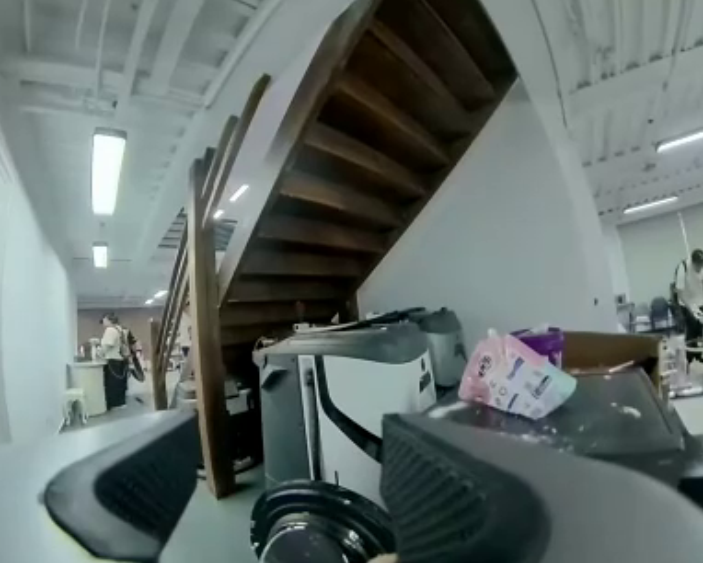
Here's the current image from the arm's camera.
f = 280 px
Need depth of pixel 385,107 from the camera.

It's roughly 1.29 m from the lens.

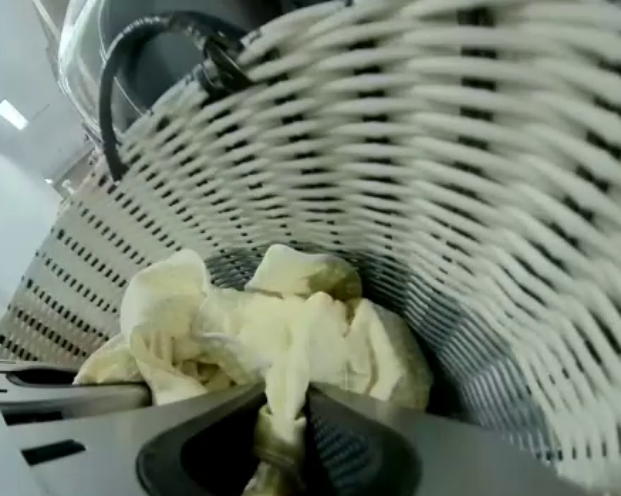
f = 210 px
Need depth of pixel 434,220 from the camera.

It's roughly 0.10 m from the lens.

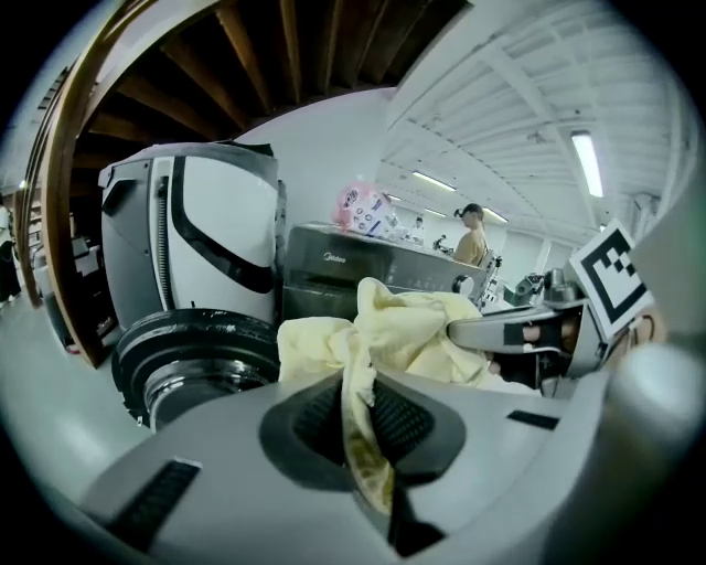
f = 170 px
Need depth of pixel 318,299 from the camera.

It's roughly 0.37 m from the lens.

